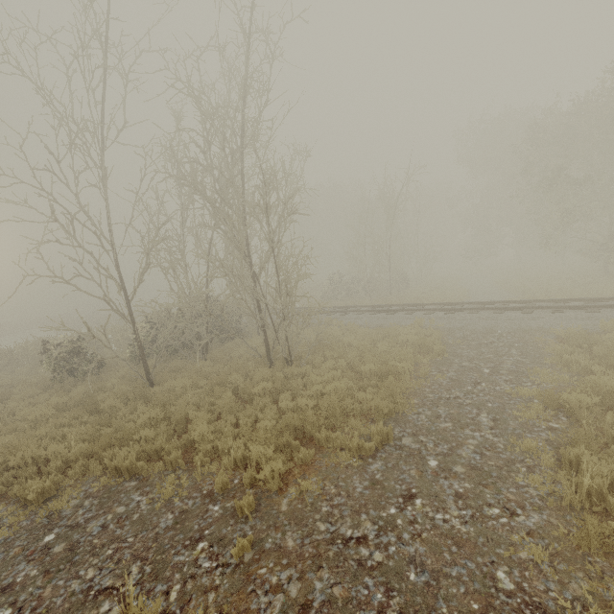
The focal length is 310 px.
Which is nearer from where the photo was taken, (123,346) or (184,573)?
(184,573)

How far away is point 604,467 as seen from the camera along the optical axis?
4.62m

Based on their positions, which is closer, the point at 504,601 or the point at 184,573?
the point at 504,601

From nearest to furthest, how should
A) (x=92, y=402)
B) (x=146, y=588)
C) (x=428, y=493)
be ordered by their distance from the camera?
(x=146, y=588), (x=428, y=493), (x=92, y=402)

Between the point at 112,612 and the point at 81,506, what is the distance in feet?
9.59

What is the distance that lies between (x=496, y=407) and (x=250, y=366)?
28.7ft

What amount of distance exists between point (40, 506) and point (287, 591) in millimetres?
5751

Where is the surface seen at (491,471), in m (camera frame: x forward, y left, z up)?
(5.45, -3.28, -2.92)

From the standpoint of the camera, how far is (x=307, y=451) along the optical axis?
255 inches

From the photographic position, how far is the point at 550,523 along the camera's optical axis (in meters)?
4.33

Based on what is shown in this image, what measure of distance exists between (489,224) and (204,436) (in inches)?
1358

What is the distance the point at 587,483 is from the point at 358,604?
12.1 feet

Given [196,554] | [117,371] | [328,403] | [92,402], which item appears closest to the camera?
[196,554]

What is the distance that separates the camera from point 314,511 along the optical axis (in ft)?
16.9

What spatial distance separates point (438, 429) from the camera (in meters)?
6.93

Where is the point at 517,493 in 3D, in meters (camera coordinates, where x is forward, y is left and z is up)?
(4.90, -3.36, -2.98)

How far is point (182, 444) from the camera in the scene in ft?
25.2

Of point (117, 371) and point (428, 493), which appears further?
point (117, 371)

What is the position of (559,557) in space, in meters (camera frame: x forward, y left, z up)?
(3.86, -3.18, -3.15)

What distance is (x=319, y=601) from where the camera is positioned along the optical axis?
3.78 m

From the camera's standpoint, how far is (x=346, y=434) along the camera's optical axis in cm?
728

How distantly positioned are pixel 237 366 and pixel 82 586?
791 centimetres

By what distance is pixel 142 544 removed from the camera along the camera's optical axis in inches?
197
